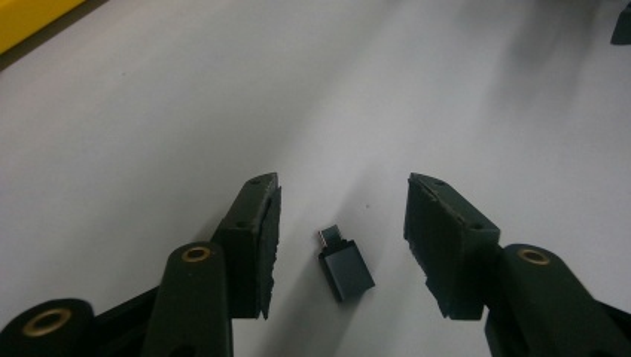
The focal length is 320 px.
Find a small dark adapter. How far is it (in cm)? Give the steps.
Location: (344, 268)
Edges: (327, 229), (356, 294)
Size in pixels = √((356 - 327)² + (294 - 229)²) = 71 px
Physical size ≈ 2.6 cm
Depth = focal length × physical size / size in pixels = 320 × 2.6 / 71 = 11.7 cm
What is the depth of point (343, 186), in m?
0.14
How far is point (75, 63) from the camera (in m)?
0.15
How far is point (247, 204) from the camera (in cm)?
8.1
